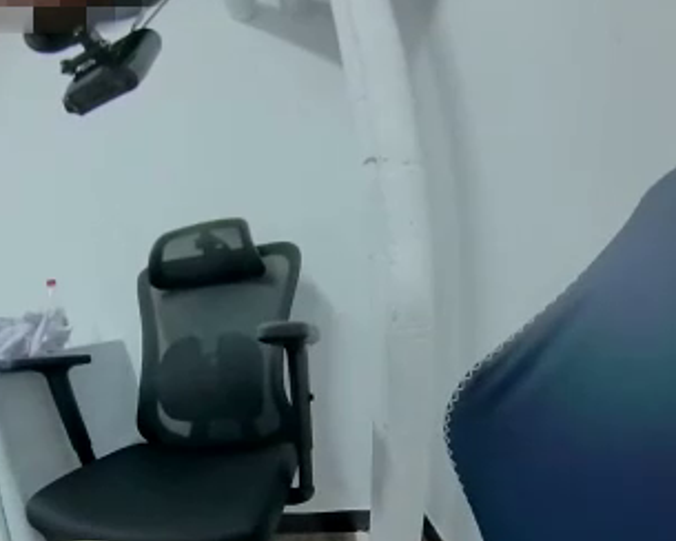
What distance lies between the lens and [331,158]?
1142 millimetres

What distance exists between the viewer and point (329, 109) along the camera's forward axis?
1175mm

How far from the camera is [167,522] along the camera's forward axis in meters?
0.36

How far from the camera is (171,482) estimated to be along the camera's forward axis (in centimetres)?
50.8

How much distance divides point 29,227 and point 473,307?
4.926ft

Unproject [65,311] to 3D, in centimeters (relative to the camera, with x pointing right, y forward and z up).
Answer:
(-96.2, 96.8, -8.3)

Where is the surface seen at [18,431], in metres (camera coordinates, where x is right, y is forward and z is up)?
(-0.631, 0.425, -0.272)

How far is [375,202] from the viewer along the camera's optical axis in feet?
2.36

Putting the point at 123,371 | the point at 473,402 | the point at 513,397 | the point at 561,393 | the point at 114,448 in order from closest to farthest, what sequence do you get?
the point at 561,393, the point at 513,397, the point at 473,402, the point at 114,448, the point at 123,371

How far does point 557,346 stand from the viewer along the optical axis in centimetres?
21.9

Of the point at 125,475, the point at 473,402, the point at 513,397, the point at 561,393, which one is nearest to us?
the point at 561,393

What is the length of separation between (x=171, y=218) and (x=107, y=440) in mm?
736

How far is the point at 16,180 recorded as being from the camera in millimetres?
1039

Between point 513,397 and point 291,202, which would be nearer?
point 513,397

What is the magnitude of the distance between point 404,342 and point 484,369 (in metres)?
0.31

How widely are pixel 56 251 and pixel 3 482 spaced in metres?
0.91

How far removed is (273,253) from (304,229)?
0.572ft

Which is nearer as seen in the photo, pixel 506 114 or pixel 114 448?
pixel 506 114

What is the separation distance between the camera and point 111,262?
1.02 m

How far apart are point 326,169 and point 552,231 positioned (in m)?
0.76

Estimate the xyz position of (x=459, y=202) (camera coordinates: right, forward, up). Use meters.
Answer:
(0.277, 0.805, 0.161)

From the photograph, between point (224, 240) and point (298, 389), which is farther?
point (224, 240)

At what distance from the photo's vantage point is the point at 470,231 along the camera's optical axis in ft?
2.50
